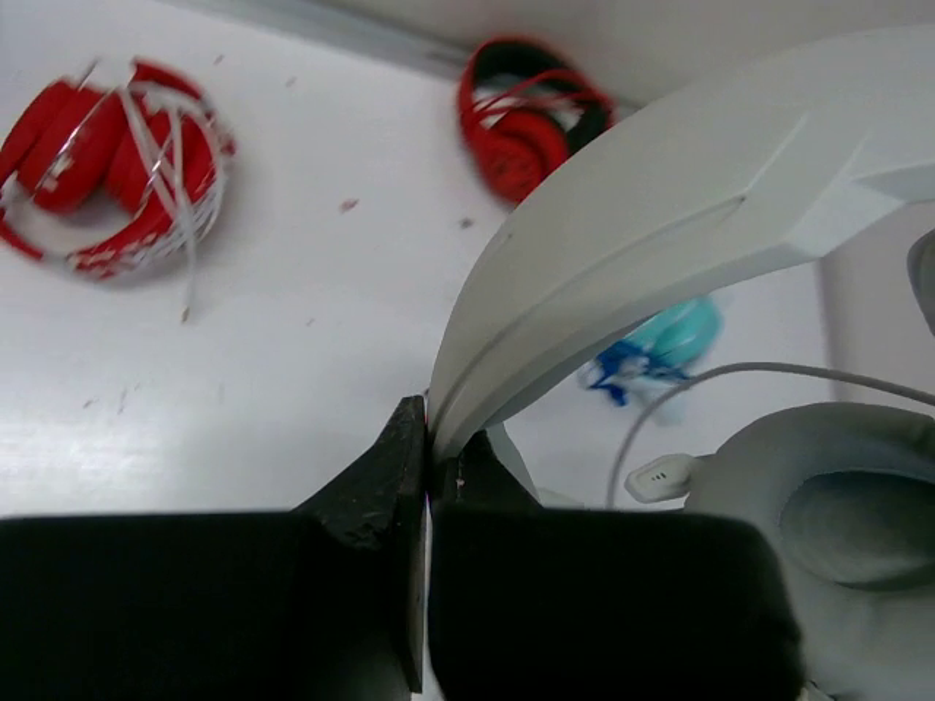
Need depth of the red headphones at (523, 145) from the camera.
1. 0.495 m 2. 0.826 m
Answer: 1. 0.495 m
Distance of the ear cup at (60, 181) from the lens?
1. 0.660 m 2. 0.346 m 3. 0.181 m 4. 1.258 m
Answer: 2. 0.346 m
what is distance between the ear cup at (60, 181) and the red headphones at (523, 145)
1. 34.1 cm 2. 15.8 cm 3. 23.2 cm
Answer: 1. 34.1 cm
